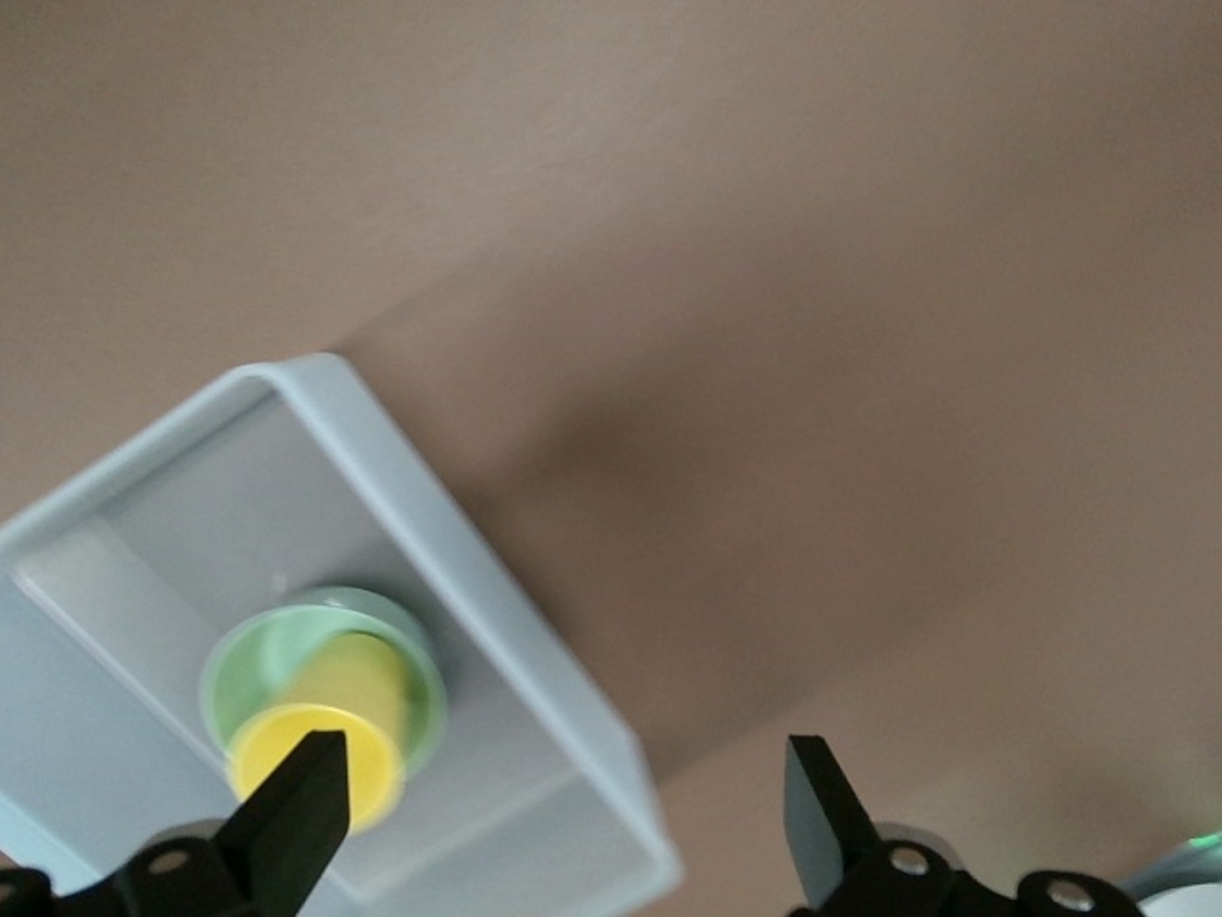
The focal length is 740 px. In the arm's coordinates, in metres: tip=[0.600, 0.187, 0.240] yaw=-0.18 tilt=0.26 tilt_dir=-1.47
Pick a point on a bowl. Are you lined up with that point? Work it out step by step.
Bowl: pixel (237, 660)
Spot straight below the gripper: (562, 428)
Offset right in the picture ≈ -0.185 m
Offset up in the picture ≈ -0.117 m
Picture right, in the arm's axes = (cos(yaw), sin(yaw)) = (cos(-0.18), sin(-0.18)) = (0.984, -0.179)
Picture up, in the arm's axes = (-sin(yaw), cos(yaw)) = (0.179, 0.984)
Move = offset right * picture right + offset up * picture up = -0.185 * (0.984, -0.179) + (-0.117) * (0.179, 0.984) = (-0.203, -0.082) m
Goal = tip + move = (0.600, 0.187) + (-0.203, -0.082) = (0.397, 0.105) m
Distance to move = sqrt((-0.203)^2 + (-0.082)^2) = 0.219 m
Lined up (within 0.02 m)? 0.219 >= 0.02, so no
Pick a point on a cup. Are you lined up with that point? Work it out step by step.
Cup: pixel (356, 686)
Spot straight below the gripper: (562, 428)
Offset right in the picture ≈ -0.106 m
Offset up in the picture ≈ -0.105 m
Picture right, in the arm's axes = (cos(yaw), sin(yaw)) = (cos(-0.18), sin(-0.18)) = (0.984, -0.179)
Picture up, in the arm's axes = (-sin(yaw), cos(yaw)) = (0.179, 0.984)
Move = offset right * picture right + offset up * picture up = -0.106 * (0.984, -0.179) + (-0.105) * (0.179, 0.984) = (-0.123, -0.084) m
Goal = tip + move = (0.600, 0.187) + (-0.123, -0.084) = (0.477, 0.103) m
Distance to move = sqrt((-0.123)^2 + (-0.084)^2) = 0.149 m
Lined up (within 0.02 m)? 0.149 >= 0.02, so no
